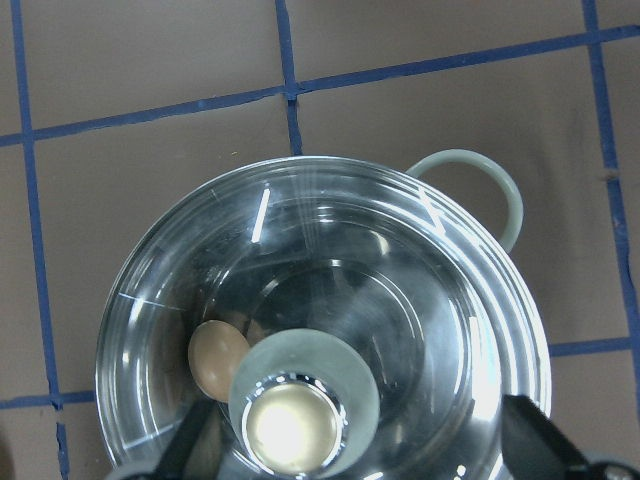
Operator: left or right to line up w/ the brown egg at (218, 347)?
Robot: The brown egg at (218, 347)? left.
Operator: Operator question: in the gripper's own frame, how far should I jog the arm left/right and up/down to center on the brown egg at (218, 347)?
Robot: Shift 8.4 cm to the left and 3.0 cm down.
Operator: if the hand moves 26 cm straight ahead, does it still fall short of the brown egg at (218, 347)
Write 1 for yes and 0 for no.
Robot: 0
